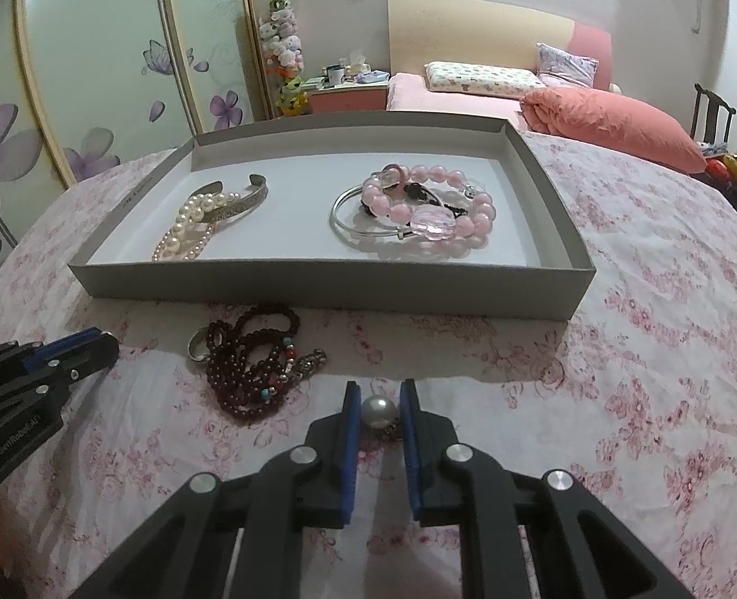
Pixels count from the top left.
Range to the spot at (160,321) (centimetres)? Roughly is fine.
17 centimeters or so.
Range to the spot at (198,147) (centimetres)? Roughly is fine.
30 centimeters or so.
Range to the spot at (523,155) (centimetres)? Roughly is fine.
21 centimeters or so.
Range to the spot at (570,410) (centimetres)? Roughly is fine.
11 centimeters or so.
Range to the spot at (242,194) (centimetres)? Roughly is fine.
25 centimeters or so.
Range to the spot at (582,99) (centimetres)? Roughly is fine.
81 centimeters or so.
So how far away from us is the spot at (580,172) in this picture (centimetres)? Roughly is fine.
It's roughly 25 centimeters from the lens.
